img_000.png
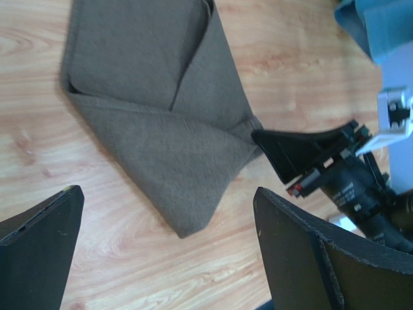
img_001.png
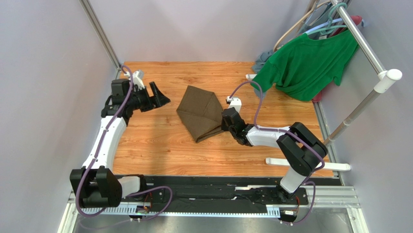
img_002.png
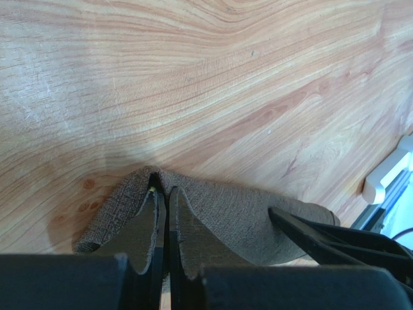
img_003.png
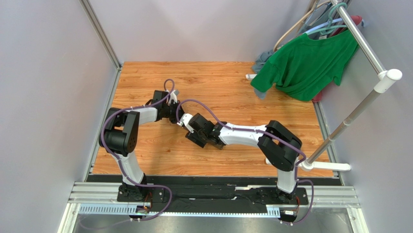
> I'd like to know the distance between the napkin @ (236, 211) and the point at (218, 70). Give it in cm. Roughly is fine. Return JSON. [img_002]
{"estimate_cm": 9}
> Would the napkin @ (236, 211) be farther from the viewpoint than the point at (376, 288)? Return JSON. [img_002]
{"estimate": true}
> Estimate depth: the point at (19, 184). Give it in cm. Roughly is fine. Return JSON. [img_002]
{"estimate_cm": 11}
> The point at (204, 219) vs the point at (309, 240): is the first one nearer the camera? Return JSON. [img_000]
{"estimate": false}
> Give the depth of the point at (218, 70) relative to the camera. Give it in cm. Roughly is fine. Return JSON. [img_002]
{"estimate_cm": 18}
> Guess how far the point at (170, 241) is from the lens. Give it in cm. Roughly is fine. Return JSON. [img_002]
{"estimate_cm": 9}
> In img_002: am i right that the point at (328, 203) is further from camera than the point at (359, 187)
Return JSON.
{"estimate": false}
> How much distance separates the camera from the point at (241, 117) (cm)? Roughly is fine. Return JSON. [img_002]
{"estimate_cm": 21}
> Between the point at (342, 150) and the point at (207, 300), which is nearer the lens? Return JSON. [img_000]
{"estimate": "point at (342, 150)"}
